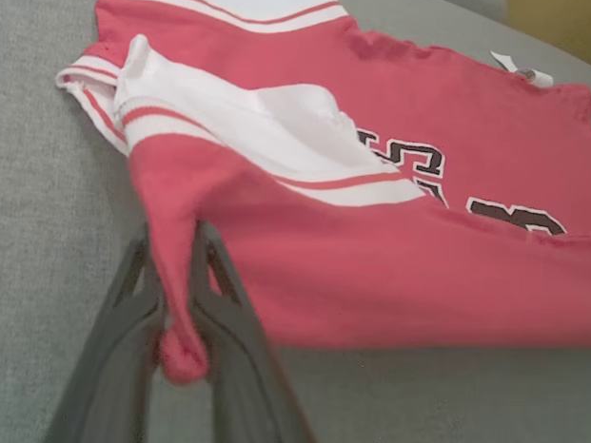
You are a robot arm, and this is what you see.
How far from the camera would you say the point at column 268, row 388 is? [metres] Depth: 0.068m.
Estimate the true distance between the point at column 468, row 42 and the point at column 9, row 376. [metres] It comes to 0.443m.
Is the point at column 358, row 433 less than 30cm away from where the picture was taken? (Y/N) Y.
